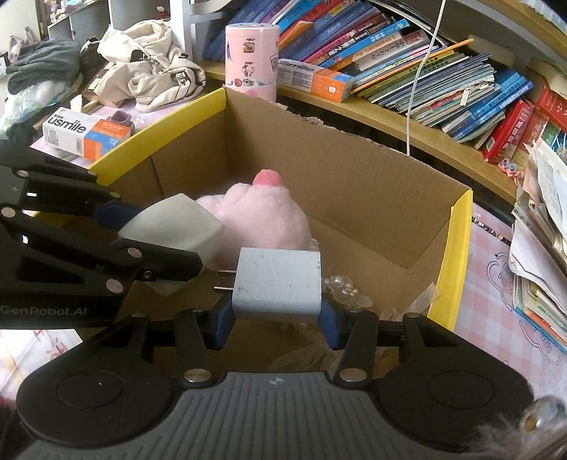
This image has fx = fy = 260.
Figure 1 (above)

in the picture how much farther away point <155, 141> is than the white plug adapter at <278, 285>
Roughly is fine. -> 5cm
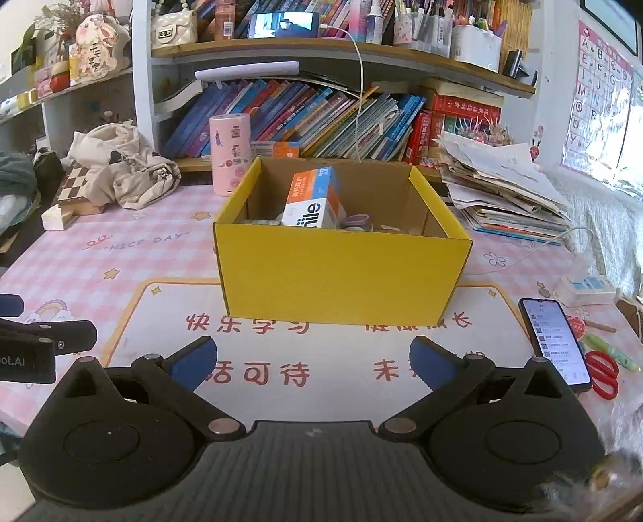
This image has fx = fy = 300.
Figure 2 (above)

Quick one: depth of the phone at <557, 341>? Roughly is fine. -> 27cm
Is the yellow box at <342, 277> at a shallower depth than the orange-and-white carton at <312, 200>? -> Yes
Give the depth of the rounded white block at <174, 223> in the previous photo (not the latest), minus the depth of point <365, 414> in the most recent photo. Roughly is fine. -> -9cm
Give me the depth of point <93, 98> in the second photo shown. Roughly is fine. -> 71cm
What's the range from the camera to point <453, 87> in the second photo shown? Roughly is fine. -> 57cm
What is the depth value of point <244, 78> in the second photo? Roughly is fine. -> 57cm
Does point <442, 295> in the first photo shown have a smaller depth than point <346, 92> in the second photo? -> Yes
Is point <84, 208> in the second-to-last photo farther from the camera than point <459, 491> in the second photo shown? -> Yes
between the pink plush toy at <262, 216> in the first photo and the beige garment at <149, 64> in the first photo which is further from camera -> The beige garment
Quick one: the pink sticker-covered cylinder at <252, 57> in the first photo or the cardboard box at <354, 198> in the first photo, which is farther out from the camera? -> The pink sticker-covered cylinder
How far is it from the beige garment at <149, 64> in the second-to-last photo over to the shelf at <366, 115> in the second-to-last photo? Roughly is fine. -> 43cm
